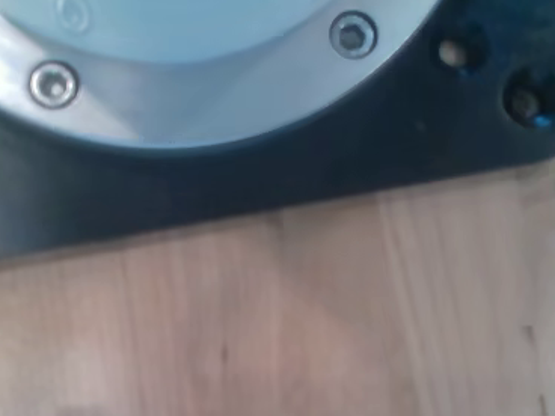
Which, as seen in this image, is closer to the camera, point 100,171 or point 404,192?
point 100,171

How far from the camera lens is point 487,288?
183 millimetres

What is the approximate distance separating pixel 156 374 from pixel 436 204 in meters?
0.065

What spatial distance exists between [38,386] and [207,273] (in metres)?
0.038

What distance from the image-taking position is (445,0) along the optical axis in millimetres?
165

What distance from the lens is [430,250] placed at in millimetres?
183

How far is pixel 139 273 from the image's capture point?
17.8 centimetres

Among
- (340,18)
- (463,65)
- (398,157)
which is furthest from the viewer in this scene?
(398,157)

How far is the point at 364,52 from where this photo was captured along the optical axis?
16.0 cm

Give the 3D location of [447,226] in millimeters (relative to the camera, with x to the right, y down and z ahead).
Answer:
(34, 4, 184)

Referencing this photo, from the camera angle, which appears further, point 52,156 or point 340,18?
point 52,156

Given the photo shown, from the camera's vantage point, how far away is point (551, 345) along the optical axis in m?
0.182

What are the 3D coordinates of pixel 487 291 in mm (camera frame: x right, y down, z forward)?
(42, 17, 183)

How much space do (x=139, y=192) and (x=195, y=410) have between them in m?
0.043

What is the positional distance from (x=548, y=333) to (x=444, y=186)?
3.6 centimetres

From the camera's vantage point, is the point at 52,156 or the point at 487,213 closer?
the point at 52,156

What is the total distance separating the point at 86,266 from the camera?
0.177 meters

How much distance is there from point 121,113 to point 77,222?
0.087ft

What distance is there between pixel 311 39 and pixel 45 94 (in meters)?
0.049

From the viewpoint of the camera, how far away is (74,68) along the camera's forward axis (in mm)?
153

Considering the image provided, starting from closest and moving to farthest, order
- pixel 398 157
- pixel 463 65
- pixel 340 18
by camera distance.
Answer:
pixel 340 18 < pixel 463 65 < pixel 398 157

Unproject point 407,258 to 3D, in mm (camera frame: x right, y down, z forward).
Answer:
(26, 10, 182)

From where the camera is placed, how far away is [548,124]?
18.5 centimetres
